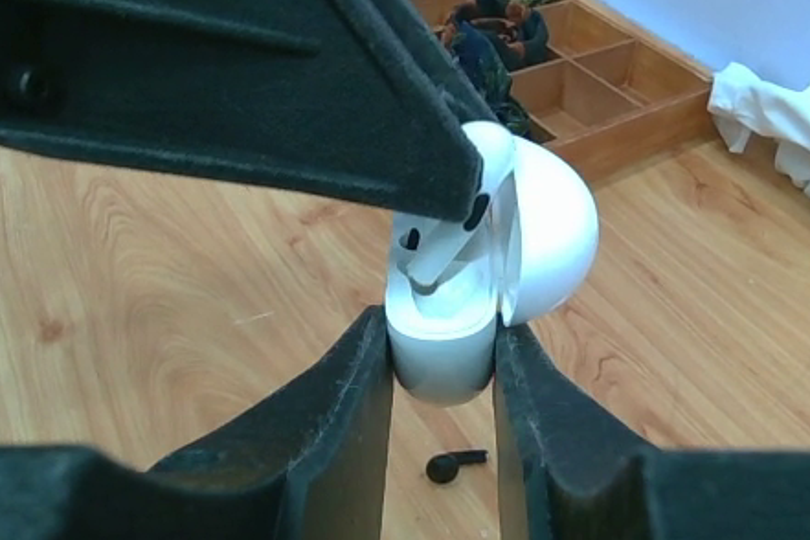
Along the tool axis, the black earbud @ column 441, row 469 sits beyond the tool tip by 0.050 m.
